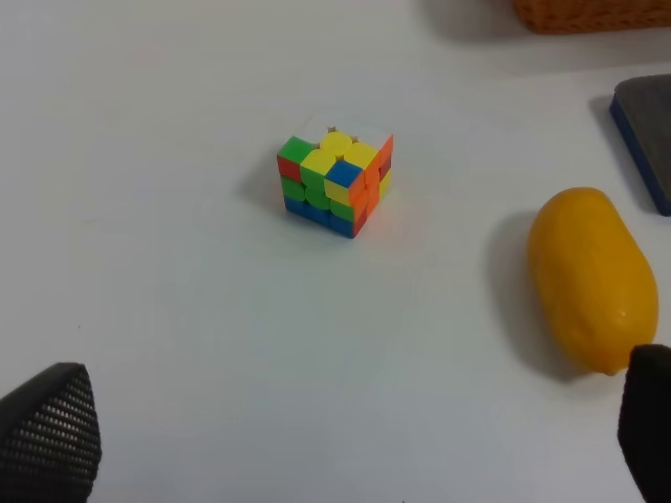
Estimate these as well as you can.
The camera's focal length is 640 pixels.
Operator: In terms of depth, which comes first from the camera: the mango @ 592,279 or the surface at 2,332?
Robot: the mango @ 592,279
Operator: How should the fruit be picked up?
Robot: Gently, around its middle, without squeezing hard.
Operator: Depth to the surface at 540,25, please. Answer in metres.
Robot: Approximately 0.369 m.
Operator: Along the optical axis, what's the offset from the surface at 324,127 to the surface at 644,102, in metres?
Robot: Roughly 0.045 m farther from the camera.
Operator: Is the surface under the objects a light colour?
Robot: Yes, the surface is white or pale grey.
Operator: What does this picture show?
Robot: A white tabletop holds a scrambled puzzle cube, a yellow-orange mango-like fruit, a dark flat object and part of a brown item, with dark gripper fingers at the lower edges.
